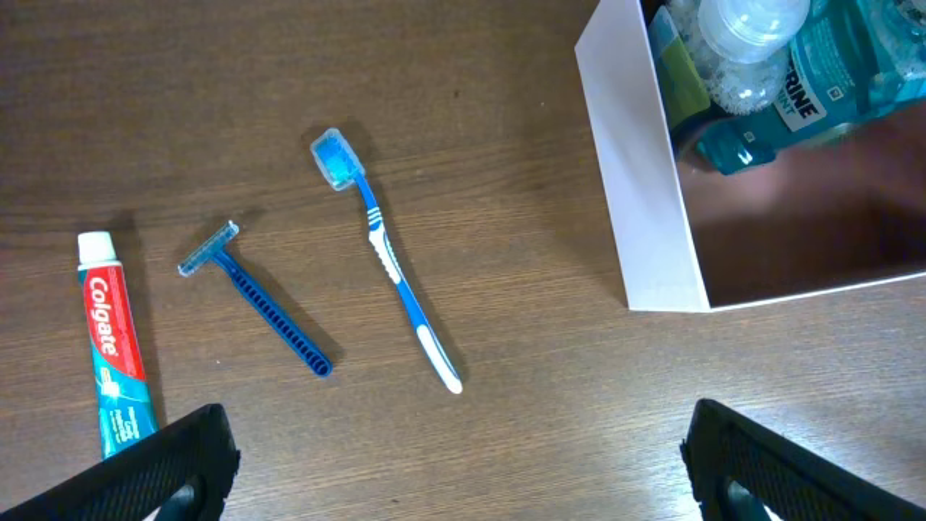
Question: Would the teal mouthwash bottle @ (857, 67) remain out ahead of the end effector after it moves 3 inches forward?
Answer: yes

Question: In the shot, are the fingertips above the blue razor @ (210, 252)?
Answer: No.

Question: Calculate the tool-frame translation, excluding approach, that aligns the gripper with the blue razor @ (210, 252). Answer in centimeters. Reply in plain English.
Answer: Aligning the claw with the blue razor @ (210, 252) in the gripper's own frame takes 16 centimeters left and 5 centimeters down.

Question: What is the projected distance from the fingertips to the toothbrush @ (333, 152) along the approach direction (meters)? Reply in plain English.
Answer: The fingertips would draw level with the toothbrush @ (333, 152) after a forward move of 0.23 meters.

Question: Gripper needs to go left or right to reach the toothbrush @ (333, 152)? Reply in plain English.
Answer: To grasp the toothbrush @ (333, 152), the jaws have to slide left.

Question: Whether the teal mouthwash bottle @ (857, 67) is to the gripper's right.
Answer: yes

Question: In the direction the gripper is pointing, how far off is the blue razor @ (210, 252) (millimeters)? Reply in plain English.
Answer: In the pointing direction, the distance still to close between the jaws and the blue razor @ (210, 252) is 197 millimeters.

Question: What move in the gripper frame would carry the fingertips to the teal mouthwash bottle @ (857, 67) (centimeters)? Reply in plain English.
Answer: In the gripper's own frame, the offset from the fingertips to the teal mouthwash bottle @ (857, 67) is 18 centimeters right, 6 centimeters up and 15 centimeters forward.

